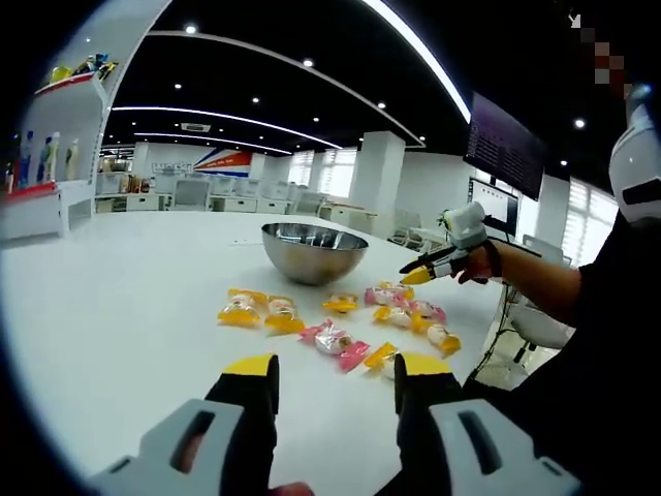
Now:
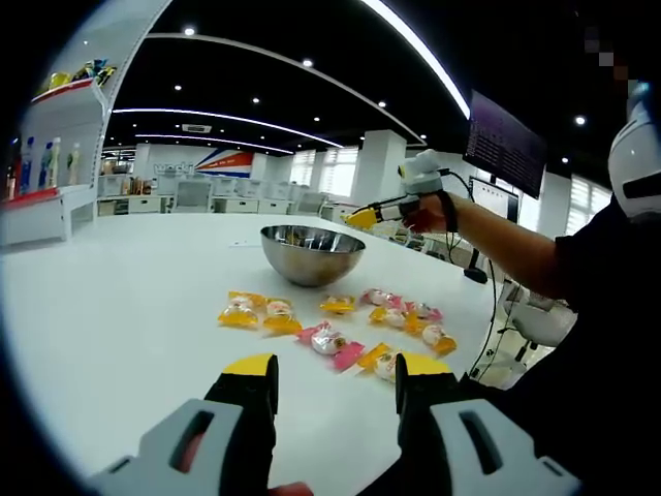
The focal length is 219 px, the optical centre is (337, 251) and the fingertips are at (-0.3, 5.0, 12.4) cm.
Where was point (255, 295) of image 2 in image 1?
[256, 293]
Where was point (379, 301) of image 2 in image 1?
[383, 300]
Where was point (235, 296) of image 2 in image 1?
[236, 293]
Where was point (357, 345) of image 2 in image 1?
[363, 345]
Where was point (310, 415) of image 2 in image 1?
[312, 415]
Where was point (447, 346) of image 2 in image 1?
[453, 346]
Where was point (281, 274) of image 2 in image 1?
[282, 272]
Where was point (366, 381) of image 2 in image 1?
[371, 381]
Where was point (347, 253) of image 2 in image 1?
[350, 251]
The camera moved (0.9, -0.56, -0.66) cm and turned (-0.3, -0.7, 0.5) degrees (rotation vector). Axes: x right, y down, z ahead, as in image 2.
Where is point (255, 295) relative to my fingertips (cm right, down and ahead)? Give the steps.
Match in image 1: (256, 293)
Lens distortion: small
Corrected for the turn = (256, 293) rotated by (0.3, 0.7, -0.5) degrees = (259, 292)
Shift in x = 259 − 255 = 4 px, too small to triangulate
Depth by eye ≈ 30.3 cm
Right of the camera ≈ -12.1 cm
Down from the camera ≈ 6.4 cm
From the fingertips = (right, down, depth) − fingertips = (-12.1, 6.4, 30.3) − (-0.3, 5.0, 12.4) = (-11.8, 1.4, 17.9) cm
Between the fingers? no
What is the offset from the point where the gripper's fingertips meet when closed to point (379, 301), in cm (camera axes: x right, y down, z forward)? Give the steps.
Match in image 1: (383, 300)
Lens distortion: small
Corrected for the turn = (383, 300) rotated by (0.3, 0.7, -0.5) degrees = (386, 299)
Shift in x = 386 − 379 = 7 px, too small to triangulate
Depth by eye ≈ 37.0 cm
Right of the camera ≈ 7.4 cm
Down from the camera ≈ 8.6 cm
From the fingertips = (right, down, depth) − fingertips = (7.4, 8.6, 37.0) − (-0.3, 5.0, 12.4) = (7.7, 3.6, 24.6) cm
Between the fingers? no
